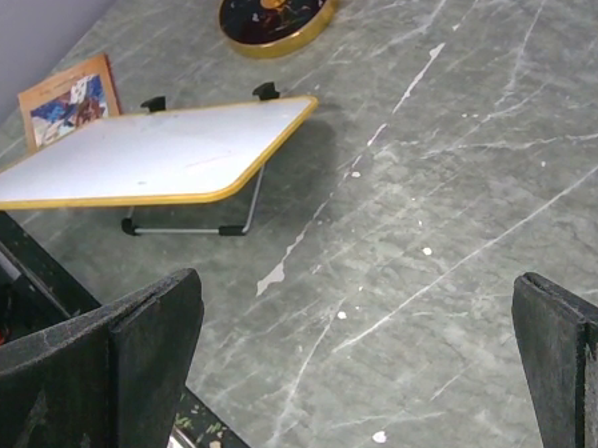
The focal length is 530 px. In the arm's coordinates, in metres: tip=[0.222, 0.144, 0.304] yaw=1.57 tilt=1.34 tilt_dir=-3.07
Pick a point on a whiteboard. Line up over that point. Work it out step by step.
Whiteboard: at (178, 156)
Spot straight below the gripper: (478, 397)
Gap right in the image ≈ -0.234 m
Gap up in the image ≈ 0.195 m
Image right, in the arm's axes = (cos(yaw), sin(yaw)) = (cos(1.57), sin(1.57)) = (0.001, 1.000)
Image up, in the arm's axes = (-sin(yaw), cos(yaw)) = (-1.000, 0.001)
Move = gap right * image right + gap up * image up = -0.234 * (0.001, 1.000) + 0.195 * (-1.000, 0.001) = (-0.195, -0.234) m
New position = tip + move = (0.222, 0.144) + (-0.195, -0.234) = (0.027, -0.090) m
Distance to move = sqrt((-0.195)^2 + (-0.234)^2) = 0.305 m
Already lined up (within 0.02 m)? 0.305 >= 0.02, so no
